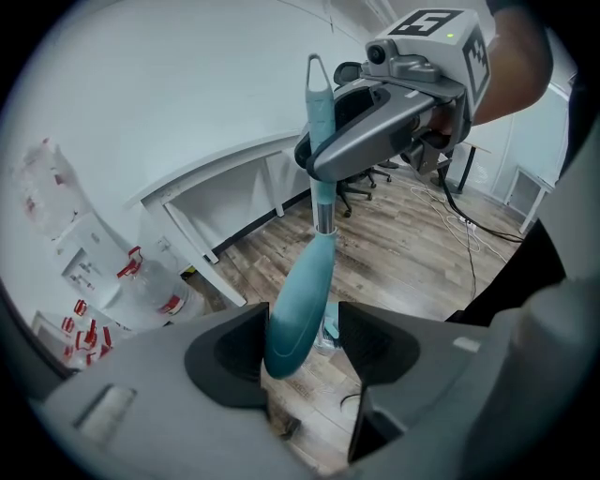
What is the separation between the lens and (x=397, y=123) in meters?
0.060

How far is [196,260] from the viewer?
0.468 meters

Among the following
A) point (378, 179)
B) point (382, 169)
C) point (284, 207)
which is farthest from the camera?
point (382, 169)

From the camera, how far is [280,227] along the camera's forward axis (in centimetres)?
125.7

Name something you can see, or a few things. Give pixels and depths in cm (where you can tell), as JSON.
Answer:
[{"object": "dustpan handle", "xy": [297, 310], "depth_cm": 8.7}, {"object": "broom handle", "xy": [319, 103]}]

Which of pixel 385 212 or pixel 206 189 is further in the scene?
pixel 385 212

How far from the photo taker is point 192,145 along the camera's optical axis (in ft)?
2.113

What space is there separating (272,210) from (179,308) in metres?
1.069

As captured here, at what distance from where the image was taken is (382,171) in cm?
196.4

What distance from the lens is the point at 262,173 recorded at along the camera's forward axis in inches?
42.22

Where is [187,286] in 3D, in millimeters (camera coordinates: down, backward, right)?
(312, -729, -728)

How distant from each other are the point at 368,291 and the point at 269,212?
3.457ft

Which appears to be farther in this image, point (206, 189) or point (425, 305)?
point (206, 189)

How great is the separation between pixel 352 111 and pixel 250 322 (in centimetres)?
18.1

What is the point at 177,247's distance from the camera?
39.9 centimetres

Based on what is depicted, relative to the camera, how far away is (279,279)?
87.0cm

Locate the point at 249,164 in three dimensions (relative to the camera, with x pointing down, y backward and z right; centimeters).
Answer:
(-55.0, -95.9, -38.8)

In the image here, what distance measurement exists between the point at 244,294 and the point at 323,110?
94.2 centimetres
